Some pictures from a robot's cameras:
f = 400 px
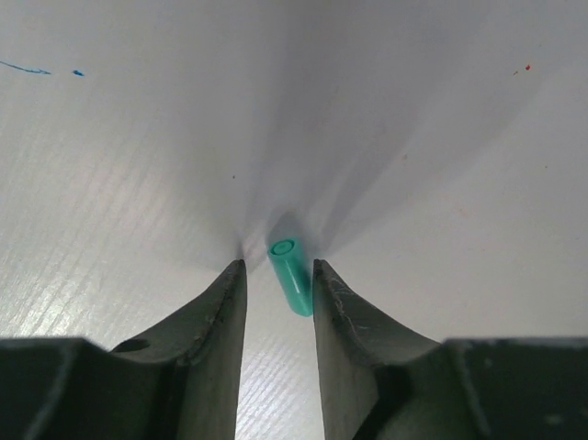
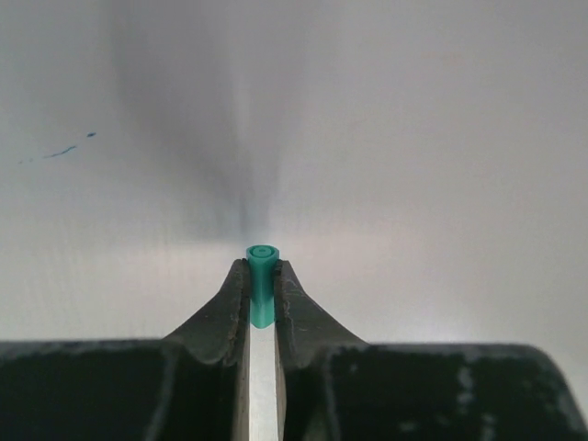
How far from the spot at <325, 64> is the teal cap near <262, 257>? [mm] Approximately 77 mm.
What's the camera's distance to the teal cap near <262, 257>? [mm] It's roughly 136 mm from the lens.
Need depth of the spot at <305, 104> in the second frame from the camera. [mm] It's 154 mm away.
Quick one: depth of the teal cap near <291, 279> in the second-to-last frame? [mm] Around 151 mm.
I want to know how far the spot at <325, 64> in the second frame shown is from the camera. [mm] 150 mm from the camera.
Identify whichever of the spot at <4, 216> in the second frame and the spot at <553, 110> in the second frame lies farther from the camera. It's the spot at <553, 110> in the second frame.
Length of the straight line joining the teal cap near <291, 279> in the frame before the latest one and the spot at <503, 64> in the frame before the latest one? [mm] roughly 105 mm
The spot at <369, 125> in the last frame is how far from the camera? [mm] That's 162 mm.
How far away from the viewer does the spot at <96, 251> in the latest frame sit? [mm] It's 157 mm away.
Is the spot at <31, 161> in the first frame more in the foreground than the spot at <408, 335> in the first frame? nope
